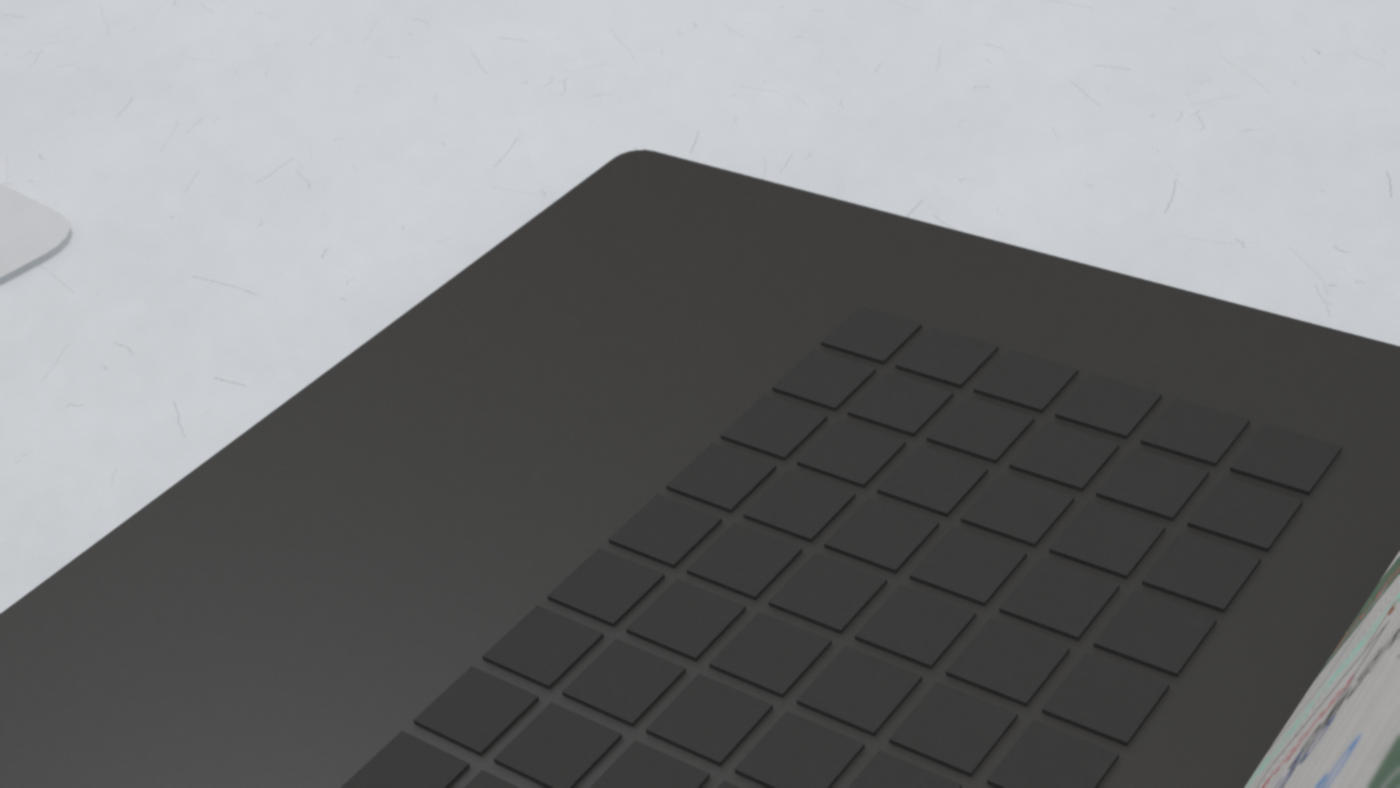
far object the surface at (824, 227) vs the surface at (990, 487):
The surface at (824, 227)
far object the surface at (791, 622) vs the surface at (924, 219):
The surface at (924, 219)
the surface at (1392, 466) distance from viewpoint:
40.0 centimeters
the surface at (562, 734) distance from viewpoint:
36.4 centimeters
